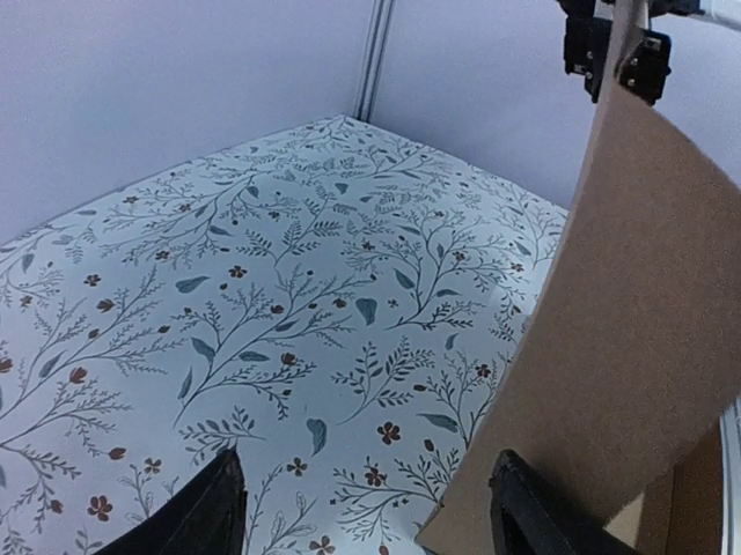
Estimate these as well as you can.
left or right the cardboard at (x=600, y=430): right
